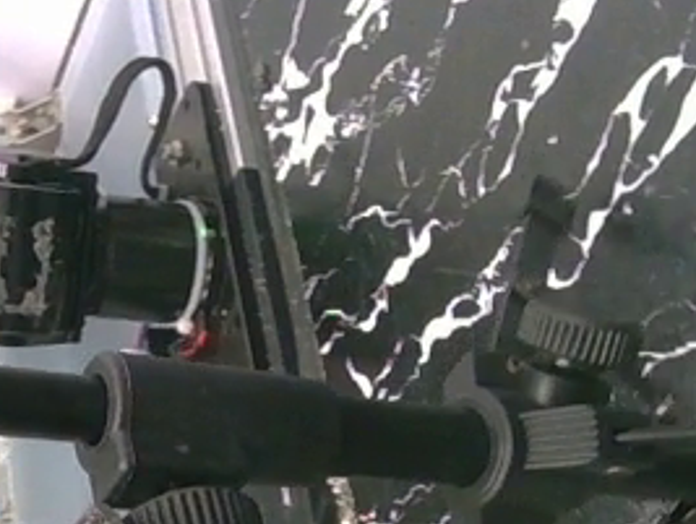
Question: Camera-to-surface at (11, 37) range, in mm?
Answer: 792

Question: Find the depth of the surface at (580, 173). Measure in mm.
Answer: 313

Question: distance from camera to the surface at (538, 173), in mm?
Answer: 329

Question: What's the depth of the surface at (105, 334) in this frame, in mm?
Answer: 656

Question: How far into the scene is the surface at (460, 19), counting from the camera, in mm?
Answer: 372

